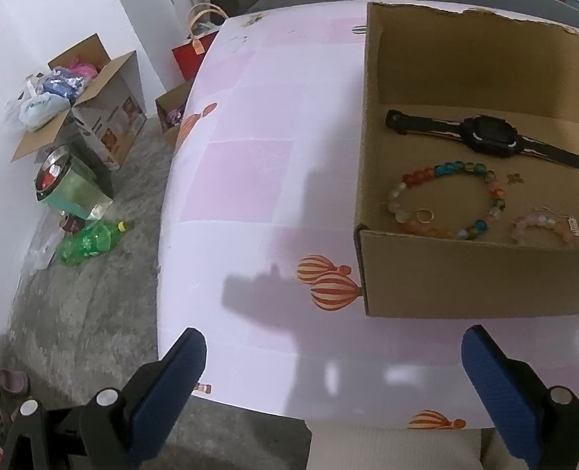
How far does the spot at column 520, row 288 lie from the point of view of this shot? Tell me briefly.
Estimated at 129 mm.
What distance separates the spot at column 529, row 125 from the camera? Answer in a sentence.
Its depth is about 246 mm.
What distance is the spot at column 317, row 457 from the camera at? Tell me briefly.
Roughly 214 mm from the viewpoint.
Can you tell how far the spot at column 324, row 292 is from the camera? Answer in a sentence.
The depth is 224 mm.
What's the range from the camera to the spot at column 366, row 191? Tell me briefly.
Estimated at 123 mm.
